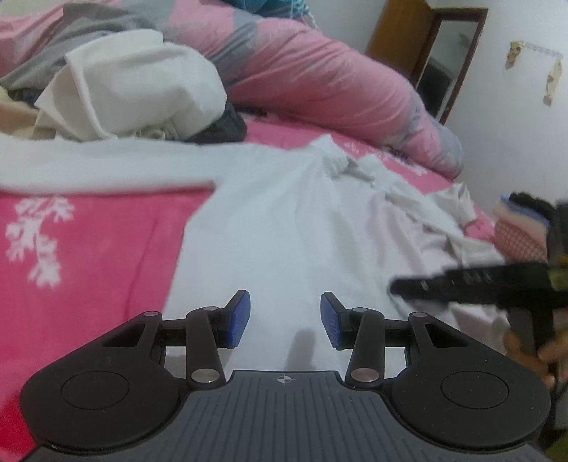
Give the 3D distance separating the point at 263,27 and the point at 236,218. I need it in millimetres.
=> ~525 millimeters
Give the 3D distance separating the point at 369,394 and the point at 151,65. I need it in millimetres.
=> ~399 millimeters
Give the 3D distance separating the point at 163,70 and the point at 421,82. I need it in millimetres.
=> ~2751 millimeters
depth from camera for the point at 421,82
I need it in millimetres.
=> ~2180 millimeters
